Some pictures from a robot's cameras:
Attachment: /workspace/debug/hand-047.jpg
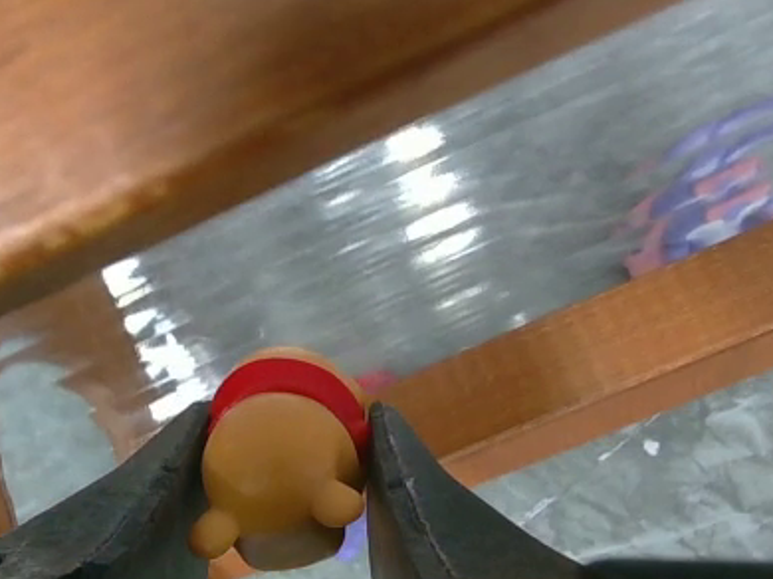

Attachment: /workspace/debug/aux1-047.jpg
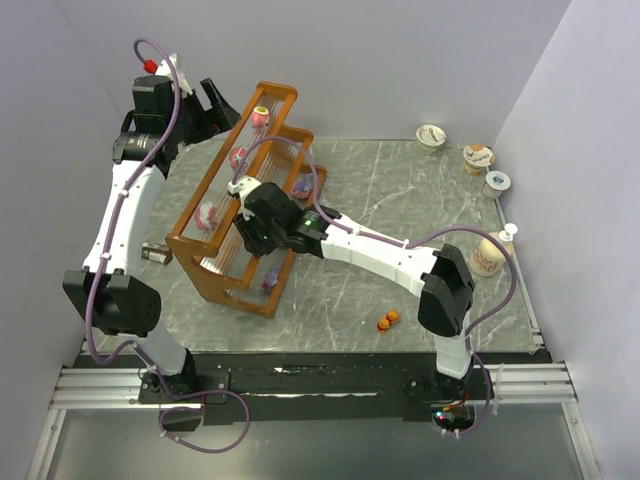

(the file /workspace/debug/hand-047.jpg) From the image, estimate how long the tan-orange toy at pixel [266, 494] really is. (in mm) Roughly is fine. roughly 38 mm
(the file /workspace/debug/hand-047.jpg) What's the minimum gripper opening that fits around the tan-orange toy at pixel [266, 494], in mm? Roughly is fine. roughly 26 mm
